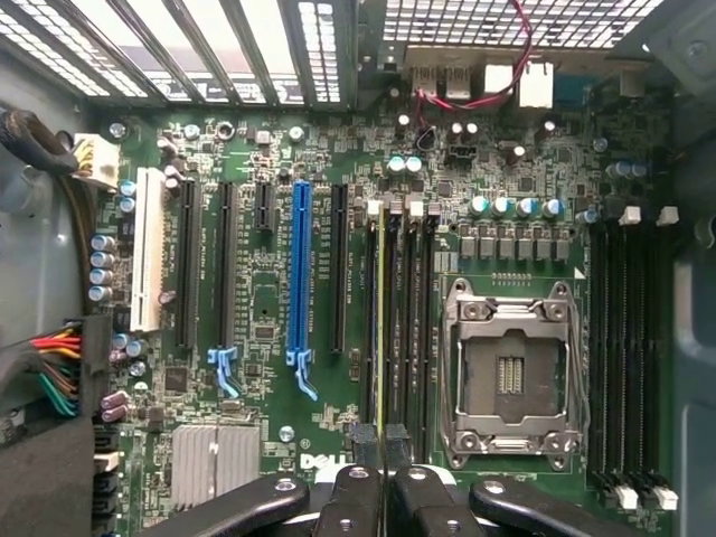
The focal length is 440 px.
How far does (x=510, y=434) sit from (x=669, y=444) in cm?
8.9

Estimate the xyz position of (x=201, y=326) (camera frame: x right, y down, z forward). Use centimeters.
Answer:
(-8.5, 2.9, 24.2)

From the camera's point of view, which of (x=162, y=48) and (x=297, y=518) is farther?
(x=162, y=48)

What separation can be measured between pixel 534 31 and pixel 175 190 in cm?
19.5

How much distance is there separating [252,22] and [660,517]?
319 millimetres

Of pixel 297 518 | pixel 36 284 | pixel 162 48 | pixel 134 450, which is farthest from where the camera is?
pixel 134 450

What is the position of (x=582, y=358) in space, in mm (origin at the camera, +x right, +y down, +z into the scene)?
(125, 47, 243)

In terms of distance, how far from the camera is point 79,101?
0.236 meters

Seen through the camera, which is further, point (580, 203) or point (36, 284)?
point (580, 203)

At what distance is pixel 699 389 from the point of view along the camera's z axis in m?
0.226

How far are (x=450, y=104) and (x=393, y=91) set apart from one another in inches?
1.25

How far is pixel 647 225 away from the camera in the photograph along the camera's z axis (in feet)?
0.773

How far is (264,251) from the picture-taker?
0.801ft

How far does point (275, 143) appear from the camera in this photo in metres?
0.247

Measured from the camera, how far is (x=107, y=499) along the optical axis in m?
0.232

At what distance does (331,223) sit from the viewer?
0.239m

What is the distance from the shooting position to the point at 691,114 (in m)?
0.233

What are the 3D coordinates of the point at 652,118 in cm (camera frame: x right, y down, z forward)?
(16.9, -8.9, 24.9)

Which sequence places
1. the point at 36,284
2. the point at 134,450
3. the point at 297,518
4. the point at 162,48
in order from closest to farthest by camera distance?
the point at 297,518 → the point at 162,48 → the point at 36,284 → the point at 134,450

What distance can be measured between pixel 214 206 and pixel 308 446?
0.143 m

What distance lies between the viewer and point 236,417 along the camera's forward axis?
0.240 meters

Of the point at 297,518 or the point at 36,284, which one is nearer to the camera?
the point at 297,518

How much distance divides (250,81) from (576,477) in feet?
0.895
